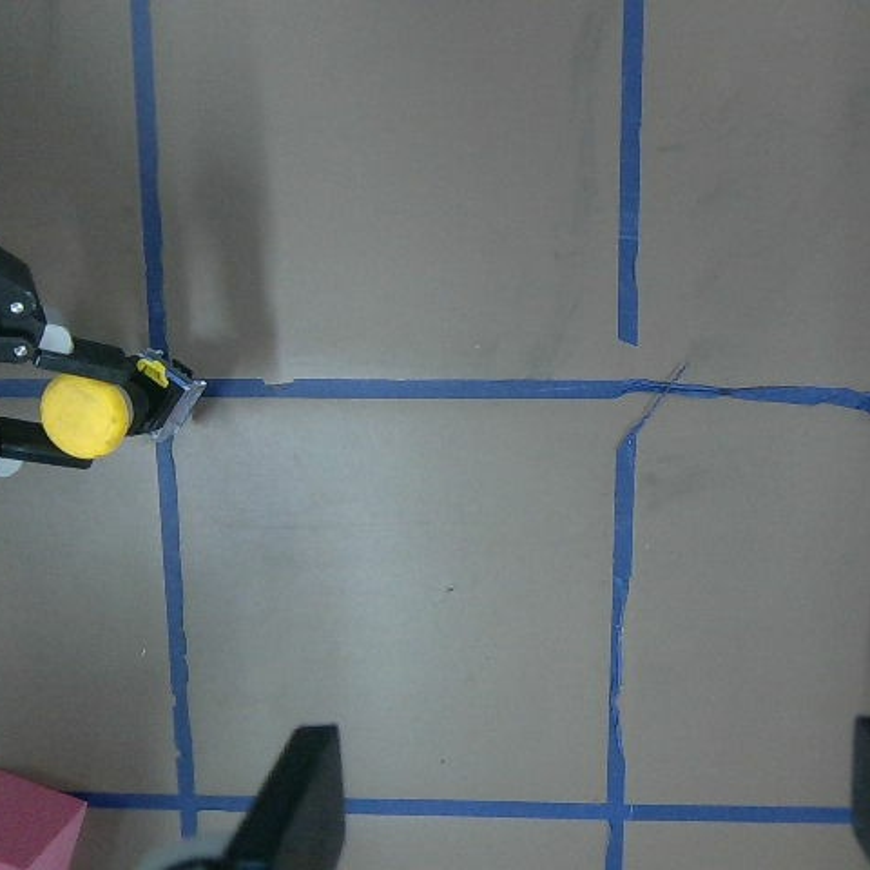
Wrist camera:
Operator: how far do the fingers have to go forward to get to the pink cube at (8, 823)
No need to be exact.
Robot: Approx. 0.26 metres.
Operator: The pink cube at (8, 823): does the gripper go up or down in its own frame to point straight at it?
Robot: It's down in the gripper's frame.
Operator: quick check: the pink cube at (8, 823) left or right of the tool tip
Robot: I'd say left.
